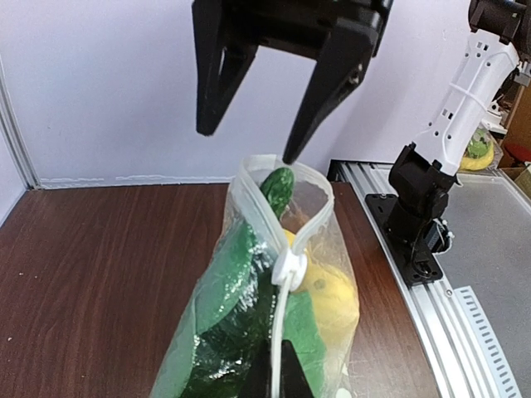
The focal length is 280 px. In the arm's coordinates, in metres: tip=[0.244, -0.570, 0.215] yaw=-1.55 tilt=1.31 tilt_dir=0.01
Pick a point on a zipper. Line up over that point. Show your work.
Zipper: at (278, 332)
Going straight down, the gripper lands at: (275, 351)
Gap right in the image ≈ 0.000 m
Gap up in the image ≈ 0.001 m
Image right, in the arm's axes = (cos(yaw), sin(yaw)) = (cos(-1.55), sin(-1.55)) = (0.021, -1.000)
Image up, in the arm's axes = (-sin(yaw), cos(yaw)) = (1.000, 0.021)
Move = gap right × image right + gap up × image up = 0.000 × (0.021, -1.000) + 0.001 × (1.000, 0.021) = (0.001, 0.000) m
New position = tip + move = (0.244, -0.570) + (0.001, 0.000) = (0.245, -0.570) m
Length of the move = √(0.001² + 0.000²) = 0.001 m
Lined up before the move (within 0.02 m)? 0.001 < 0.02, so yes
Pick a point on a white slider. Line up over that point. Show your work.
White slider: at (291, 269)
Going straight down, the gripper lands at: (275, 351)
Gap right in the image ≈ 0.005 m
Gap up in the image ≈ 0.027 m
Image right, in the arm's axes = (cos(yaw), sin(yaw)) = (cos(-1.55), sin(-1.55)) = (0.021, -1.000)
Image up, in the arm's axes = (-sin(yaw), cos(yaw)) = (1.000, 0.021)
Move = gap right × image right + gap up × image up = 0.005 × (0.021, -1.000) + 0.027 × (1.000, 0.021) = (0.027, -0.004) m
New position = tip + move = (0.244, -0.570) + (0.027, -0.004) = (0.271, -0.574) m
Length of the move = √(0.027² + (-0.004)²) = 0.027 m
Lined up before the move (within 0.02 m)? 0.027 ≥ 0.02, so no
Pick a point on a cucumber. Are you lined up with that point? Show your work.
Cucumber: at (276, 189)
Going straight down, the gripper lands at: (275, 351)
Gap right in the image ≈ 0.000 m
Gap up in the image ≈ 0.076 m
Image right, in the arm's axes = (cos(yaw), sin(yaw)) = (cos(-1.55), sin(-1.55)) = (0.021, -1.000)
Image up, in the arm's axes = (-sin(yaw), cos(yaw)) = (1.000, 0.021)
Move = gap right × image right + gap up × image up = 0.000 × (0.021, -1.000) + 0.076 × (1.000, 0.021) = (0.076, 0.002) m
New position = tip + move = (0.244, -0.570) + (0.076, 0.002) = (0.320, -0.568) m
Length of the move = √(0.076² + 0.002²) = 0.076 m
Lined up (within 0.02 m)? 0.076 ≥ 0.02, so no
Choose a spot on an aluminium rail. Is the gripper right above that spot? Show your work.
Aluminium rail: at (453, 338)
Going straight down, the gripper lands at: (275, 351)
Gap right in the image ≈ 0.247 m
Gap up in the image ≈ 0.078 m
Image right, in the arm's axes = (cos(yaw), sin(yaw)) = (cos(-1.55), sin(-1.55)) = (0.021, -1.000)
Image up, in the arm's axes = (-sin(yaw), cos(yaw)) = (1.000, 0.021)
Move = gap right × image right + gap up × image up = 0.247 × (0.021, -1.000) + 0.078 × (1.000, 0.021) = (0.083, -0.245) m
New position = tip + move = (0.244, -0.570) + (0.083, -0.245) = (0.327, -0.815) m
Length of the move = √(0.083² + (-0.245)²) = 0.259 m
Lined up (within 0.02 m)? 0.259 ≥ 0.02, so no
